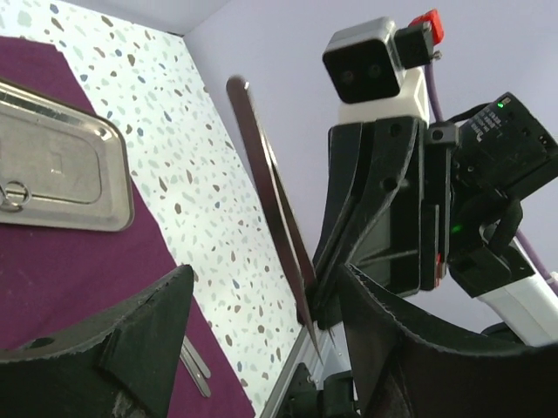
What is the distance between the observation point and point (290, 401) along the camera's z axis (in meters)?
0.609

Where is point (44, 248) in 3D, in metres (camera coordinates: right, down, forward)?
(-0.249, 0.038, 0.348)

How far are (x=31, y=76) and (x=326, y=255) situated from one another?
44.6 centimetres

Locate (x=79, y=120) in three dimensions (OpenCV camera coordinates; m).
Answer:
(-0.267, -0.119, 0.438)

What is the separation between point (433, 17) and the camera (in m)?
0.194

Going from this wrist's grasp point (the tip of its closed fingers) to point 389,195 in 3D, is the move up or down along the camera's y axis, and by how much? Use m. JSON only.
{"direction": "up", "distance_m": 0.033}

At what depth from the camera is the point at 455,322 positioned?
0.740 metres

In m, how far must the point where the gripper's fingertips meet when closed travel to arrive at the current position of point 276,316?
0.577

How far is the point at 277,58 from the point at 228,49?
0.398 ft

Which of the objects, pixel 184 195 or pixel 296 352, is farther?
pixel 296 352

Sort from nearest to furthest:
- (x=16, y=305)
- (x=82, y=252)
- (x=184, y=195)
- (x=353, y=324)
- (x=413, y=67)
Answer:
(x=353, y=324), (x=413, y=67), (x=16, y=305), (x=82, y=252), (x=184, y=195)

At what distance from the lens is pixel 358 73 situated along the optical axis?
21.0cm

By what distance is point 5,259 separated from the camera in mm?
315

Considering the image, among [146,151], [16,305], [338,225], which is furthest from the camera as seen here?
[146,151]

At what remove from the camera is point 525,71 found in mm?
609

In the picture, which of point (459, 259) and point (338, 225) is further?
point (459, 259)

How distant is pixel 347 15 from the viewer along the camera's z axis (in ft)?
2.228

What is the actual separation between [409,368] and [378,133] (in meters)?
0.148

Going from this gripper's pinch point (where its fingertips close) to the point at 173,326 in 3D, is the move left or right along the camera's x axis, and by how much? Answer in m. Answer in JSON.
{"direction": "left", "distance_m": 0.031}

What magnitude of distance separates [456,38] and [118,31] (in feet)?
2.003

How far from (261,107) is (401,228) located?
65.4 centimetres

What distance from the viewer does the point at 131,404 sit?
0.085m

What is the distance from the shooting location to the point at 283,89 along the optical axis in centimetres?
76.0

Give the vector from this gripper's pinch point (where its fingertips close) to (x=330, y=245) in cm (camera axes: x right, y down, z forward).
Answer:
(3.1, -0.8, 2.0)

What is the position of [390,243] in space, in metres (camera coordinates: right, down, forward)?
(0.061, 0.018, 0.198)

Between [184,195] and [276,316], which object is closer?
[184,195]

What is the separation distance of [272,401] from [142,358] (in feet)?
1.867
